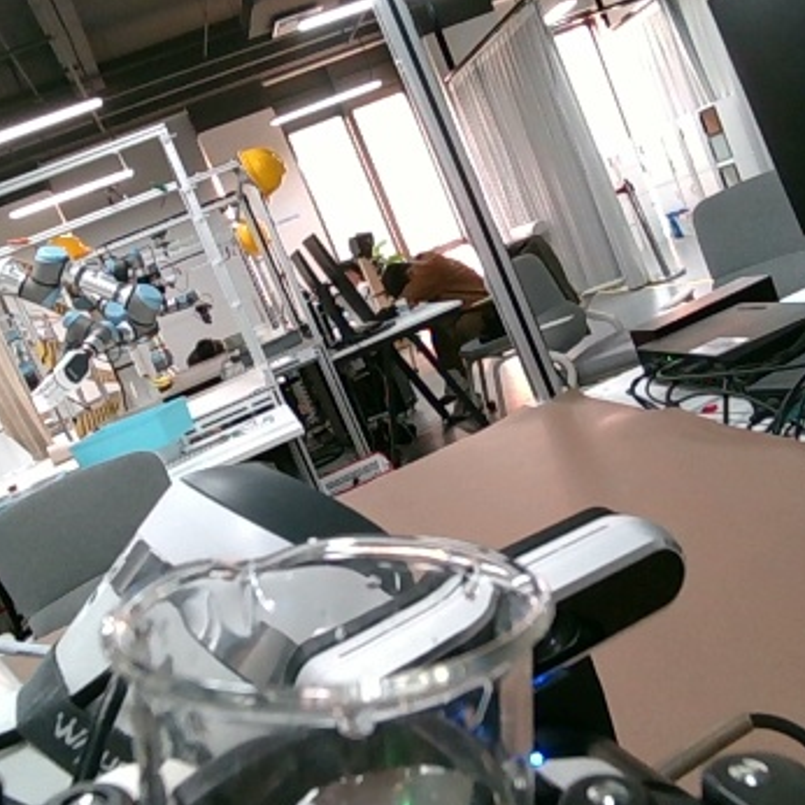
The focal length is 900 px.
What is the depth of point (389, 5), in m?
1.315
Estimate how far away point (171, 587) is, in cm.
13.3
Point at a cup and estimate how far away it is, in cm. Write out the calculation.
Location: (331, 689)
Opposite edges: (133, 736), (531, 736)
Span in the image = 531 - 133 = 398 px
Actual span: about 4.8 cm
Depth = focal length * actual span / span in the image = 900 * 4.8 / 398 = 10.9 cm
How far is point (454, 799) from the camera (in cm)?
10.3
